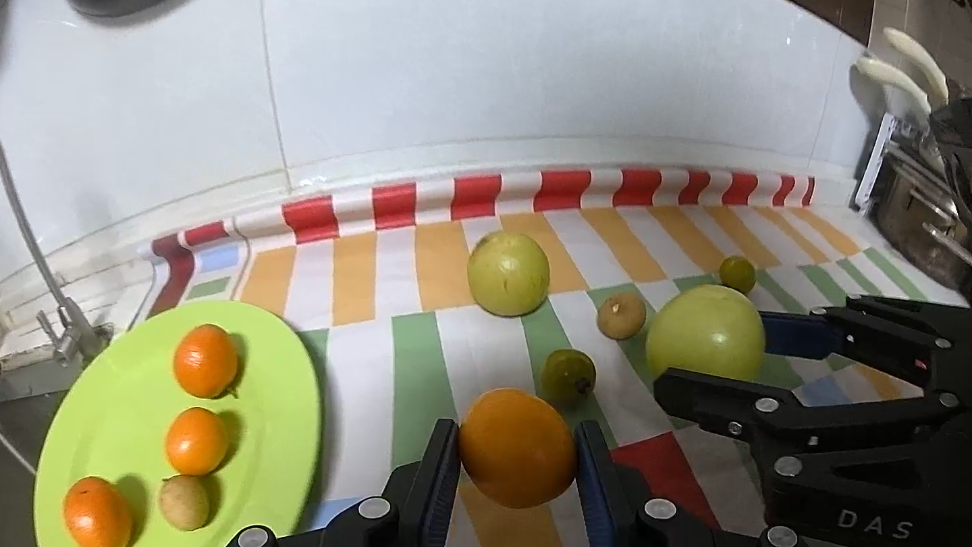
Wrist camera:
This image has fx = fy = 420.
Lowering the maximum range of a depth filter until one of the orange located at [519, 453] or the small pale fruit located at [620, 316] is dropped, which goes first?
the small pale fruit

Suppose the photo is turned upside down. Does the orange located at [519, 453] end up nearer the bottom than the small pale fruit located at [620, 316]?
no

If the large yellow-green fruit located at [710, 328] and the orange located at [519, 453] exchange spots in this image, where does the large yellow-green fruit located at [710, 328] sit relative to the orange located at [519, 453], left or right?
left

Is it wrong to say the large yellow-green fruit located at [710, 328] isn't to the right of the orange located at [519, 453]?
yes

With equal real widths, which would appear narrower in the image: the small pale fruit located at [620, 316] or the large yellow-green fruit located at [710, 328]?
the small pale fruit

